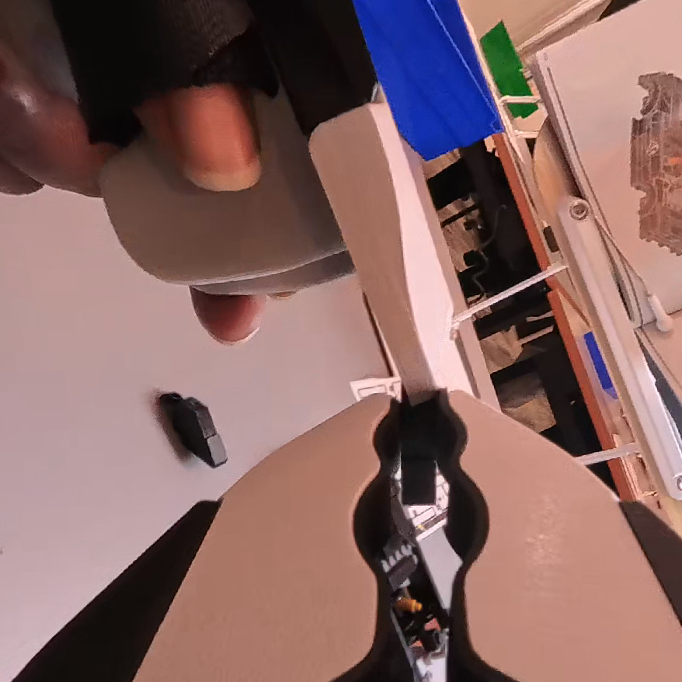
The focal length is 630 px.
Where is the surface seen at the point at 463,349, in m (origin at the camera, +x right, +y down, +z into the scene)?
(0.131, 0.013, 0.638)

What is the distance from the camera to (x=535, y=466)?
0.097 metres

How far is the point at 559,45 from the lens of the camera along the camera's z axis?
397mm

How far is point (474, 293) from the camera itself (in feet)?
6.687

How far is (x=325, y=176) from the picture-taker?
0.115 meters

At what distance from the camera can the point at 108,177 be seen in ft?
0.420

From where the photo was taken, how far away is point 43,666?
0.233ft

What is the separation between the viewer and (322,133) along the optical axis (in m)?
0.113

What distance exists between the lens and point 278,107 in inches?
4.82

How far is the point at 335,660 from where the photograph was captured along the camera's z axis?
67mm

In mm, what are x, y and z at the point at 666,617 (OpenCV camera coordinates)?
(40, 34, 67)
